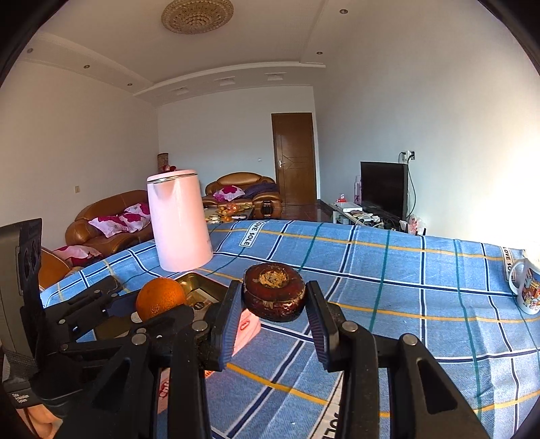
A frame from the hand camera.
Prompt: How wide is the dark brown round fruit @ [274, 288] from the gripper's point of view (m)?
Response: About 0.033 m.

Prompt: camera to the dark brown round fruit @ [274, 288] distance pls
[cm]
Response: That's 10.8 cm.

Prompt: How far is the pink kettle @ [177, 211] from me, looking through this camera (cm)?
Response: I'd estimate 39.2 cm.

